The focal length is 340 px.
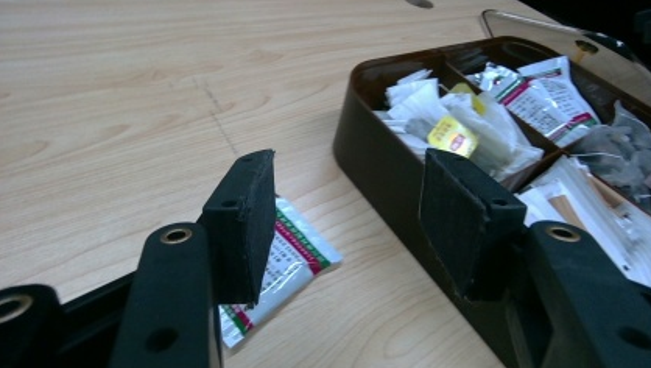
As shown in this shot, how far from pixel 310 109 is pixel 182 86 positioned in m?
0.113

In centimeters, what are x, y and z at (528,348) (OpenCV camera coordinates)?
(3.9, 3.2, 6.4)

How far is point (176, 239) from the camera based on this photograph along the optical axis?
74 mm

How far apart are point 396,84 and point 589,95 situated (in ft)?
0.646

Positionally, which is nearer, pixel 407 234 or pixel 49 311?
pixel 49 311

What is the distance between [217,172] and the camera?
0.786 feet

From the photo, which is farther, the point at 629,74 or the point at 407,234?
the point at 629,74

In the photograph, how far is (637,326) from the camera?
0.049 m

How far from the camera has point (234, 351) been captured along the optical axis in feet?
0.549

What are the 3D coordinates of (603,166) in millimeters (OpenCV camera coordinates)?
(197, -13, 236)

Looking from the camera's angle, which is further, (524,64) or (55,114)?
(524,64)

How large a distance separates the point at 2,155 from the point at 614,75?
69.8 cm

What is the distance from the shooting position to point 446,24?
0.503 metres

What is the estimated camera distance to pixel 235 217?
7.5 cm

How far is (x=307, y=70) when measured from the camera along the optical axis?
13.69 inches

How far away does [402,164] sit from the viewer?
0.201m

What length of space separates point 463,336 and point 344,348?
0.071 metres

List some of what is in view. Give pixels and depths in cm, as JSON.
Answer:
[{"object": "box", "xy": [387, 164], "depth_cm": 21.3}]
